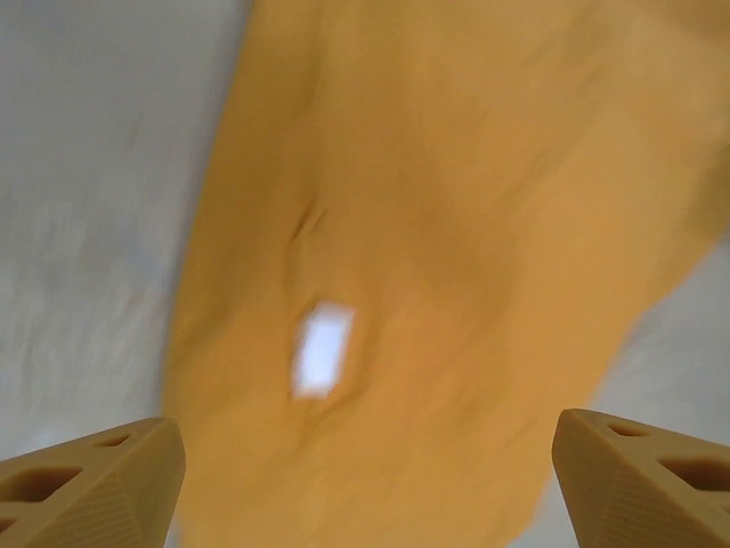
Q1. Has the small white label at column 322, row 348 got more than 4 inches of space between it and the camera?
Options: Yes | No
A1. Yes

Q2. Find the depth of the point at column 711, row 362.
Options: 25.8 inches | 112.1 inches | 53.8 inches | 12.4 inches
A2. 12.4 inches

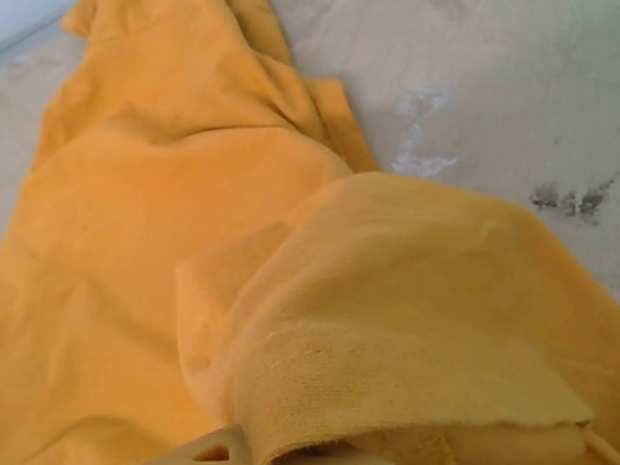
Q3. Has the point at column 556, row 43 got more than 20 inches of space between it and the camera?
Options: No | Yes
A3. No

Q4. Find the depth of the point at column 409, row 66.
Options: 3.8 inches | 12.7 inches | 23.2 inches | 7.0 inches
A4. 12.7 inches

